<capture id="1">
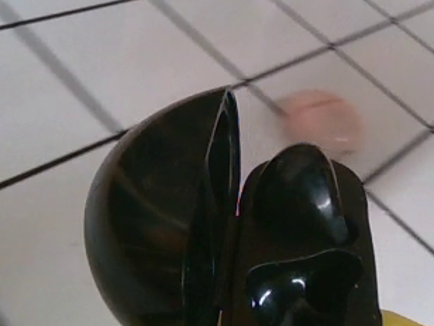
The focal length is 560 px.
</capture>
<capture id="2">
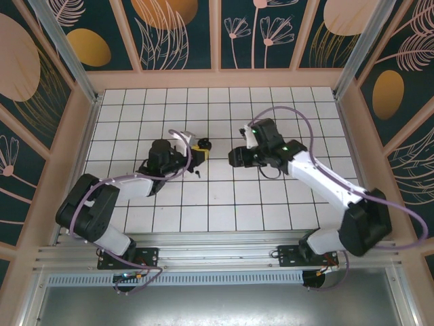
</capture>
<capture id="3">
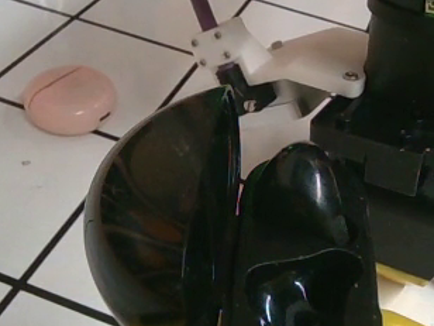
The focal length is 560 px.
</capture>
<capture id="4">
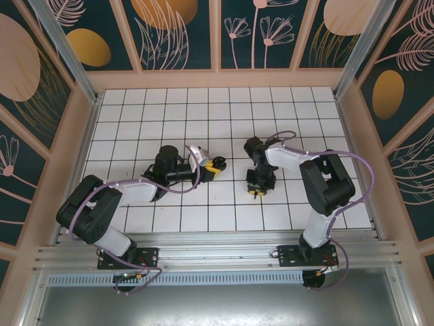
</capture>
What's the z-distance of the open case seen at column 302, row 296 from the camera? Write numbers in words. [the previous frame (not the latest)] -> seventy-two millimetres
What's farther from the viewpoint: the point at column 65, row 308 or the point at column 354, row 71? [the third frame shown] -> the point at column 65, row 308
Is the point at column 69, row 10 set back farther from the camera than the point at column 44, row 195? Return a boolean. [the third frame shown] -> true
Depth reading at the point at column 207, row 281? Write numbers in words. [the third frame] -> sixty-eight millimetres
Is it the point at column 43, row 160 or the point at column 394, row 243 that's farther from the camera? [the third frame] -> the point at column 43, row 160
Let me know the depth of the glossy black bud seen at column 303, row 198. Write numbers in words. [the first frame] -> eighty-one millimetres
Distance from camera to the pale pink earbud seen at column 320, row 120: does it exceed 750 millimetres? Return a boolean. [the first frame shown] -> false
